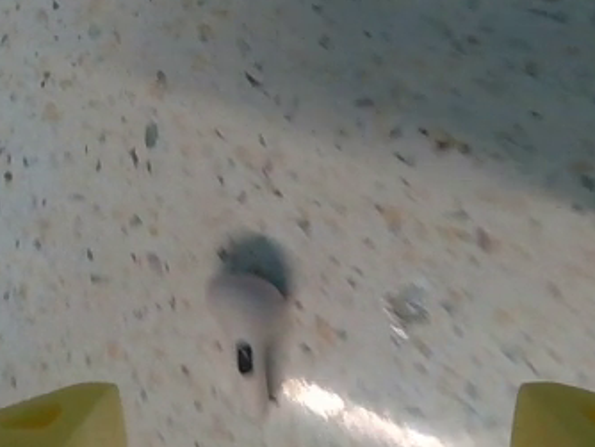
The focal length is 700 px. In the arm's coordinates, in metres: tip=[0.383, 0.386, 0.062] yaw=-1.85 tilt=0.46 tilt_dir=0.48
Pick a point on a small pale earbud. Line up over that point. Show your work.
Small pale earbud: at (253, 298)
Where the gripper would land: (394, 305)
Offset right in the picture ≈ -0.027 m
Offset up in the picture ≈ 0.001 m
Picture right, in the arm's axes = (cos(yaw), sin(yaw)) = (cos(-1.85), sin(-1.85)) = (-0.276, -0.961)
Picture up, in the arm's axes = (-sin(yaw), cos(yaw)) = (0.961, -0.276)
Move = offset right × picture right + offset up × picture up = -0.027 × (-0.276, -0.961) + 0.001 × (0.961, -0.276) = (0.008, 0.026) m
Target = tip + move = (0.383, 0.386) + (0.008, 0.026) = (0.391, 0.412) m
Distance to move = √(0.008² + 0.026²) = 0.027 m
Already lined up (within 0.02 m)? 0.027 ≥ 0.02, so no
